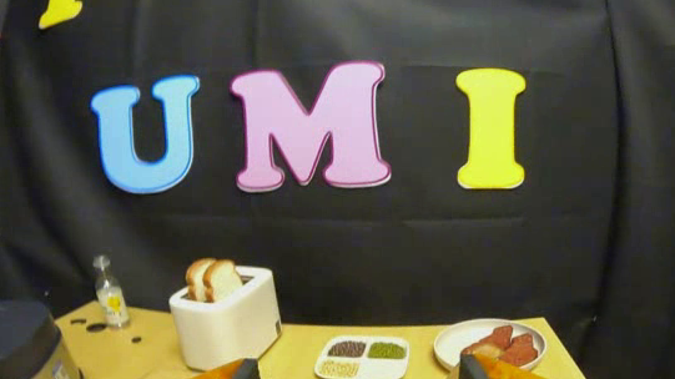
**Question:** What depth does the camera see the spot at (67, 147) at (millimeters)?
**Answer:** It's about 885 millimeters away.

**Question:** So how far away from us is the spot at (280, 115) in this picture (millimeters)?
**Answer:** Maybe 874 millimeters.

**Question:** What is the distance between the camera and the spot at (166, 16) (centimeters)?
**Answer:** I'd say 86.4 centimeters.

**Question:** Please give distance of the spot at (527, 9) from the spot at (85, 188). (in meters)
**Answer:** About 1.256 meters apart.

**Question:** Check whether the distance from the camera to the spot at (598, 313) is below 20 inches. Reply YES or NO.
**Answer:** NO

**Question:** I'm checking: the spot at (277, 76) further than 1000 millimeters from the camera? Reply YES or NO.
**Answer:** NO

